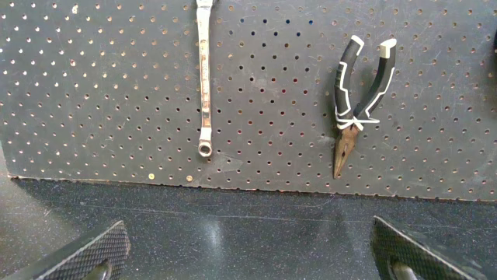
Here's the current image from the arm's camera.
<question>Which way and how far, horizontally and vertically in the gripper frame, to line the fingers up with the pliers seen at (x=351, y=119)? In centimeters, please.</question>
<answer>11 cm right, then 3 cm down.</answer>
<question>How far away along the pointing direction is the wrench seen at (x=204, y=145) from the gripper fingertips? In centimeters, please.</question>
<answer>~20 cm.</answer>
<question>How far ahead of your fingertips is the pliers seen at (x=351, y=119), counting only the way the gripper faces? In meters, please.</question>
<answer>~0.20 m.</answer>
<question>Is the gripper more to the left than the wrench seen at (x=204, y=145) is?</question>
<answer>No.</answer>
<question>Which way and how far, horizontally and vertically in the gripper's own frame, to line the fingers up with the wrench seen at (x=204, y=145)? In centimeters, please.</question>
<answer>6 cm left, then 7 cm down.</answer>
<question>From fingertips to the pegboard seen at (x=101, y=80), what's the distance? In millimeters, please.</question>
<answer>~299 mm.</answer>
